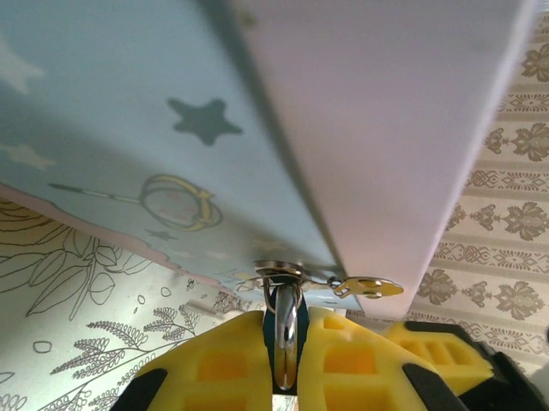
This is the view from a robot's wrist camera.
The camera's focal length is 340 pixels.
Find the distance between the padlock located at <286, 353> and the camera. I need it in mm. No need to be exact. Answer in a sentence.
Looking through the camera, the padlock located at <286, 353> is about 75 millimeters away.

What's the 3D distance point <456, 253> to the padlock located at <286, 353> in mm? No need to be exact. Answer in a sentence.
The actual distance between point <456, 253> and the padlock located at <286, 353> is close to 639 millimeters.

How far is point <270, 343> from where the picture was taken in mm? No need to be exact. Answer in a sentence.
Measured from the camera, point <270, 343> is 75 millimeters away.

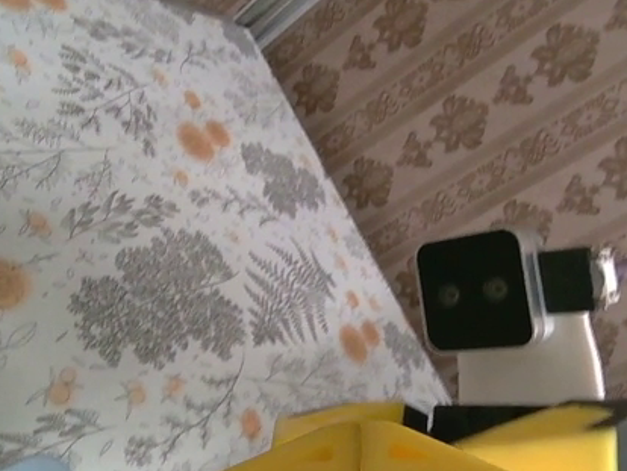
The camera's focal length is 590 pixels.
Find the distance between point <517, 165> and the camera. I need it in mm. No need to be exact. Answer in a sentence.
Looking through the camera, point <517, 165> is about 648 millimeters away.

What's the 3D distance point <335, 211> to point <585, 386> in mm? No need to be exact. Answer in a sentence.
The actual distance between point <335, 211> and point <585, 386> is close to 500 millimeters.

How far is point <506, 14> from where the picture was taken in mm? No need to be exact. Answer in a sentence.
Measured from the camera, point <506, 14> is 637 millimeters away.

